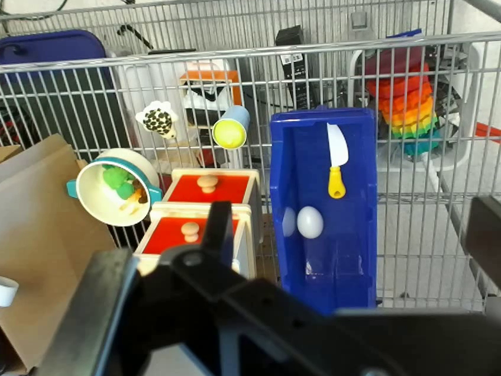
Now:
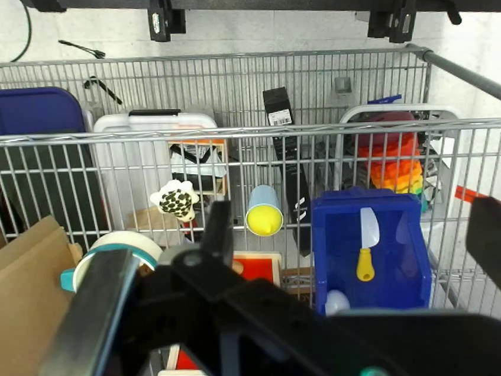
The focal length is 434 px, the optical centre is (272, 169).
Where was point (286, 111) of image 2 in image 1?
[298, 48]
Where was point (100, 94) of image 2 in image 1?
[132, 40]
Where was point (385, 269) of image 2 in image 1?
[354, 186]
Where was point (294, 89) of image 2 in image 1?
[314, 28]
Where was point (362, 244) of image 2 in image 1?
[331, 163]
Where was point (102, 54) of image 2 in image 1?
[131, 1]
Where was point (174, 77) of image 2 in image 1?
[196, 20]
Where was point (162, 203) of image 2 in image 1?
[145, 122]
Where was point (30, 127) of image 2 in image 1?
hidden
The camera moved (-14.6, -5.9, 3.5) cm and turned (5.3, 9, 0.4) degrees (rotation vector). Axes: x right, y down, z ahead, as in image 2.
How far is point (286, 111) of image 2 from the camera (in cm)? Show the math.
Match in image 1: (298, 48)
Lens distortion: small
Corrected for the turn = (298, 48) rotated by (-5.3, -9, -0.4) degrees = (229, 90)
Shift in x = 229 - 286 = -57 px
Pixels from centre = 229 - 272 = -43 px
Depth = (focal length · move right - pixels from centre · move ahead) / shift = (434 · (-14.6) - (-43) · 3.5) / (-57) = (-6336.4 - (-150.5)) / (-57) = -6185.9 / (-57) = 108.5 cm
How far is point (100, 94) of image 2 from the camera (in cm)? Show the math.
Match in image 1: (132, 40)
Lens distortion: small
Corrected for the turn = (132, 40) rotated by (-5.3, -9, -0.4) degrees = (56, 77)
Shift in x = 56 - 100 = -44 px
Pixels from centre = 56 - 272 = -216 px
Depth = (focal length · move right - pixels from centre · move ahead) / shift = (434 · (-14.6) - (-216) · 3.5) / (-44) = (-6336.4 - (-756)) / (-44) = -5580.4 / (-44) = 126.8 cm
